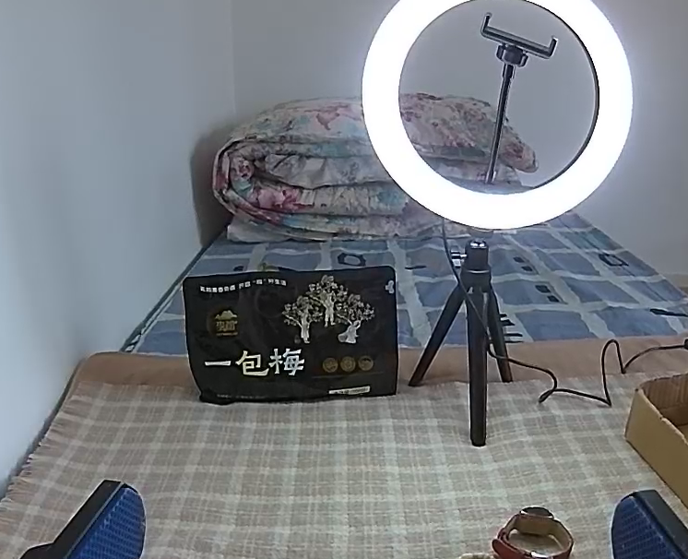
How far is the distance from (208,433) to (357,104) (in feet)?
2.971

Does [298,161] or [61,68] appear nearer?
[61,68]

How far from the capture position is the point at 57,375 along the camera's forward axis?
62.3 centimetres

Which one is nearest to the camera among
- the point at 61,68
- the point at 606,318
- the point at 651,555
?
the point at 651,555

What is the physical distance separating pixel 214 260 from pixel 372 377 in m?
0.675

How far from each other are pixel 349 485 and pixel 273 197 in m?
0.871

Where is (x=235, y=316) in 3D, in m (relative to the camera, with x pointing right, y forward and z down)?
(-0.118, 0.613, 0.040)

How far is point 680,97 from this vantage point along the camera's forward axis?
1.620 meters

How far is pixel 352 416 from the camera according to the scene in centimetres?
59.8

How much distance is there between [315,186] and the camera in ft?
4.179

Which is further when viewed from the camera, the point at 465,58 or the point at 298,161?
the point at 465,58

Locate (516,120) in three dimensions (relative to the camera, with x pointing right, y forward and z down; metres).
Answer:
(0.536, 1.695, -0.511)

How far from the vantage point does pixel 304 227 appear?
1.294m

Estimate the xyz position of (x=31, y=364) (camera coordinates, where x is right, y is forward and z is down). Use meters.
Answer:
(-0.353, 0.566, 0.089)

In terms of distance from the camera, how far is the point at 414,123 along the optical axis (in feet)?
4.007

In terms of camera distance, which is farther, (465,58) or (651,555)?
(465,58)

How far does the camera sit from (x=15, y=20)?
0.495 meters

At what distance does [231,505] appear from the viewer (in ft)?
1.517

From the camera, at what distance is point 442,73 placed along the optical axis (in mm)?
1653

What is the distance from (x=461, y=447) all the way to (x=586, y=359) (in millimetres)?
263

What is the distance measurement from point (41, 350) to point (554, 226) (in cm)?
127.6

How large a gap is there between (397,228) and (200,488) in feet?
3.035

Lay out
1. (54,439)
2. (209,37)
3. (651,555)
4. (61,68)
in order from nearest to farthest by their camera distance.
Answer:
(651,555) → (54,439) → (61,68) → (209,37)
